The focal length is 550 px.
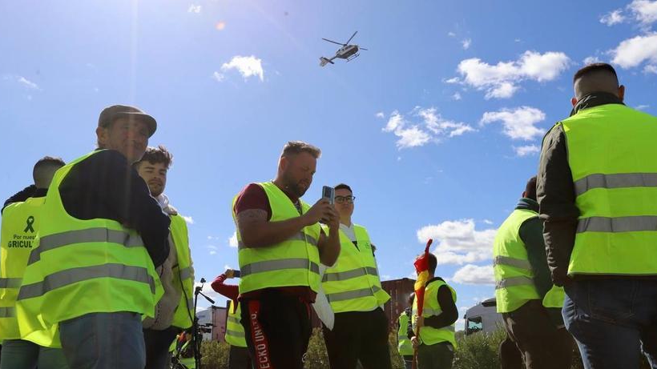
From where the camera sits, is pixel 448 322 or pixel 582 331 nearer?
pixel 582 331

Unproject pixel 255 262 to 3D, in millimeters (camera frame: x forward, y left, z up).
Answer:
(3551, 472, -500)

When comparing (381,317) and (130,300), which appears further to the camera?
(381,317)

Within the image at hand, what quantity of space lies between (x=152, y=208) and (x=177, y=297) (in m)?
1.61

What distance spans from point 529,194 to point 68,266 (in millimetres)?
3958

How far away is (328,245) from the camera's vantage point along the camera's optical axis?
4.05 metres

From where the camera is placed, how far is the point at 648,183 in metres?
2.74

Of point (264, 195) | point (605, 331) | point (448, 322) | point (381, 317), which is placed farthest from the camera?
point (448, 322)

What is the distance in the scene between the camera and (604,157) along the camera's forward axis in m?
2.81

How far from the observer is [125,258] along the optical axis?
2.67 m

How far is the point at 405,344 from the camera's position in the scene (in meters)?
9.99

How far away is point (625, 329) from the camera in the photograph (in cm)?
256

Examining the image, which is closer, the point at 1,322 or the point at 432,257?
the point at 1,322

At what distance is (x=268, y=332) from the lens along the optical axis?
3344 millimetres

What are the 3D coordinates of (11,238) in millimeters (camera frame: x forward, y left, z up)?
(4418, 2537, -430)

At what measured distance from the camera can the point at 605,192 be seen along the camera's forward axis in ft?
9.02

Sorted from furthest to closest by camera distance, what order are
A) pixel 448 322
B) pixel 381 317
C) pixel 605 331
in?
1. pixel 448 322
2. pixel 381 317
3. pixel 605 331

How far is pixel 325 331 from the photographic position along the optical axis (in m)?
4.89

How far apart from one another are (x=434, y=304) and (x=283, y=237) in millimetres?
4441

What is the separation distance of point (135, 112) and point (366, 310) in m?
2.98

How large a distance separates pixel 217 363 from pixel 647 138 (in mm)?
17670

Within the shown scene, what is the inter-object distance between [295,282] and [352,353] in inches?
64.1

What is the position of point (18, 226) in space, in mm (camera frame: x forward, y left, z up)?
(4410, 2482, -333)
